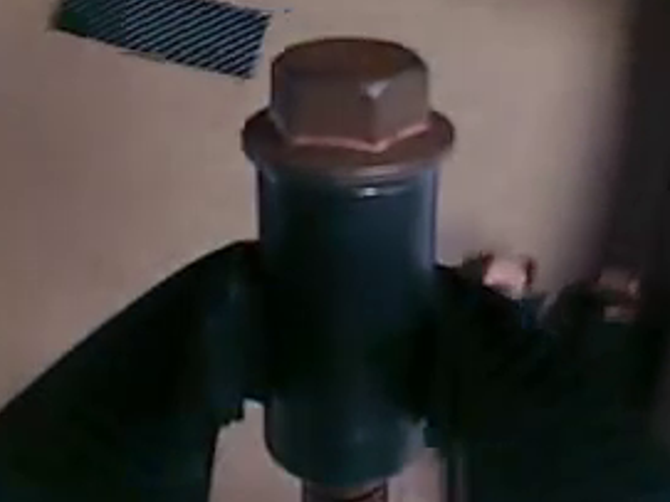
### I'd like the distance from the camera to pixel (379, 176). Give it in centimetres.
approx. 11.4 centimetres

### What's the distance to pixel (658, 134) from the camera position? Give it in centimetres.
approx. 25.9 centimetres

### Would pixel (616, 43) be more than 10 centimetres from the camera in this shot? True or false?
true

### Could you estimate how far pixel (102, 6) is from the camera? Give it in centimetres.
approx. 26.3 centimetres

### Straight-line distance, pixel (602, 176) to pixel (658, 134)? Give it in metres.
approx. 0.018 metres

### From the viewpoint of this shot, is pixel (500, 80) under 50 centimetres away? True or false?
true

